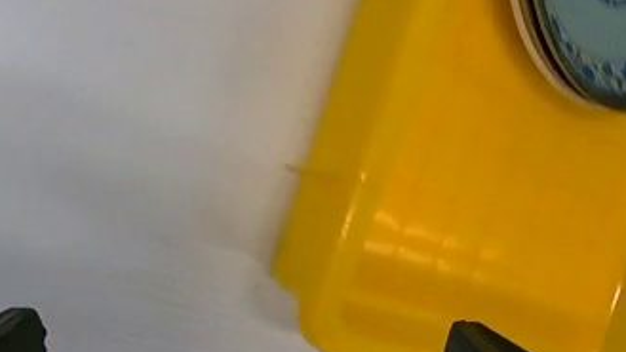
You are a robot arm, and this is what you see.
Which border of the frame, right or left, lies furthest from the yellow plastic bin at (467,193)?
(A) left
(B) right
(A)
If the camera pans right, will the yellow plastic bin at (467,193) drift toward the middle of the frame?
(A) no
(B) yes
(B)
